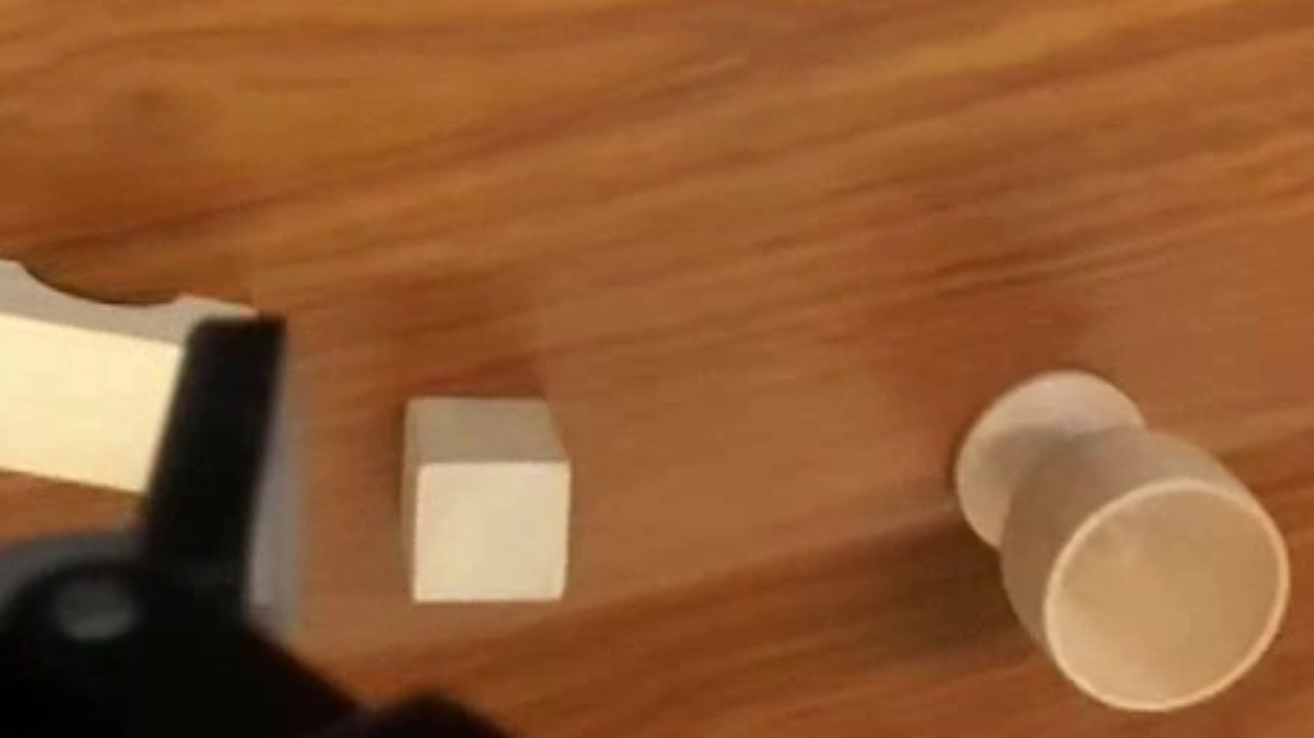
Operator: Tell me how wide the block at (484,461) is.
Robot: 3.0cm
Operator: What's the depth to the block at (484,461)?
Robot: 39.0cm
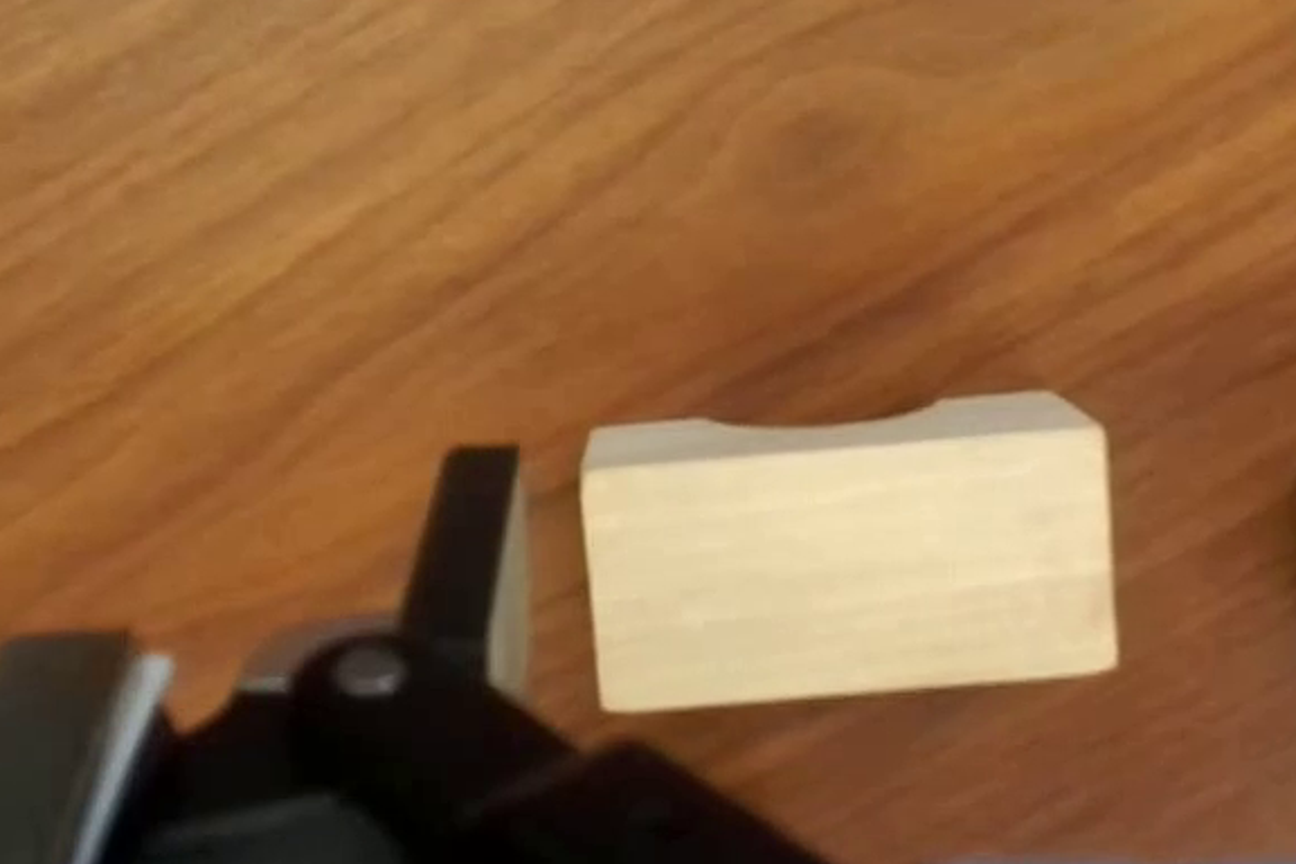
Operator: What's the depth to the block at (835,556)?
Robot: 19.0cm
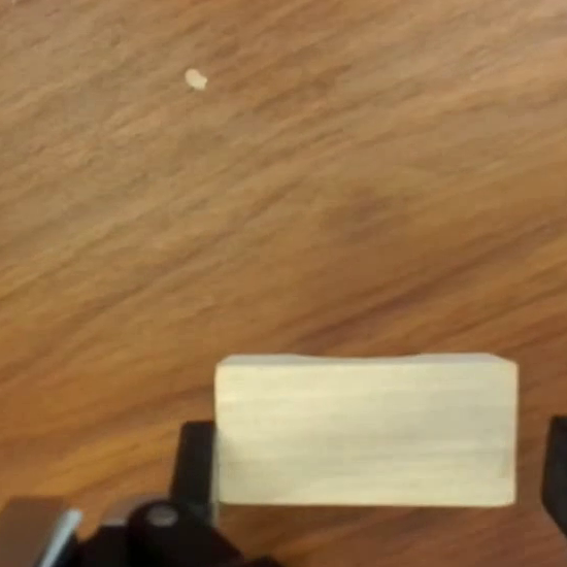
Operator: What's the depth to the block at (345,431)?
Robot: 14.7cm
